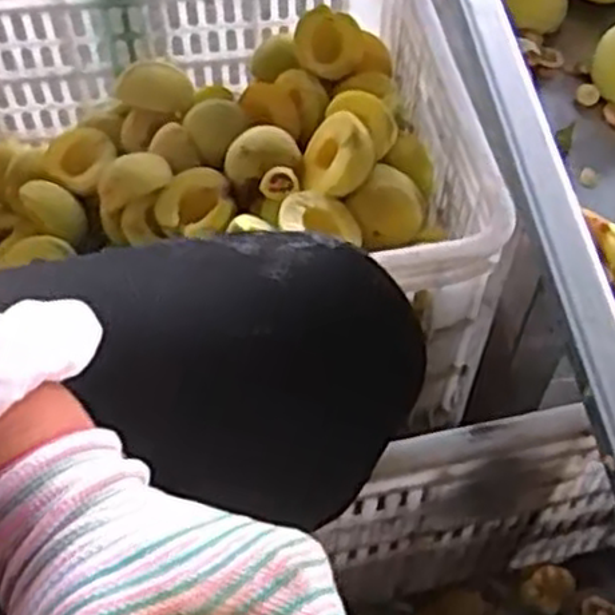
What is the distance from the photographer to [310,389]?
42.5 cm

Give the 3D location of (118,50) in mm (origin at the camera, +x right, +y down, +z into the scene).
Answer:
(-171, -236, 834)

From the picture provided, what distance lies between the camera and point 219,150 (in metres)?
0.75

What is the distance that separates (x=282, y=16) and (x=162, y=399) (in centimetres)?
53.1

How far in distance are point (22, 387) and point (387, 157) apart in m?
0.52

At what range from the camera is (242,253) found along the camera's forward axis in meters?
0.45

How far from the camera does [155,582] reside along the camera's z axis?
0.805ft

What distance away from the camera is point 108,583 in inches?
9.63

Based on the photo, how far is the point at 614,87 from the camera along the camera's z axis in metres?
0.50

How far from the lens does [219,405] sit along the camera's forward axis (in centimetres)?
41.8

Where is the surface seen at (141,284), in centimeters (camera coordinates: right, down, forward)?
(-7.4, -1.2, 41.8)

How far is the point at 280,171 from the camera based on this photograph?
0.71 meters

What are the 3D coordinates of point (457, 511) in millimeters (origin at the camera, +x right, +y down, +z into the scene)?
(96, 128, 586)

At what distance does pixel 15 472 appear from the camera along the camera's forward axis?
0.27 metres

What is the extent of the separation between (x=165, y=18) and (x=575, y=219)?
20.68 inches
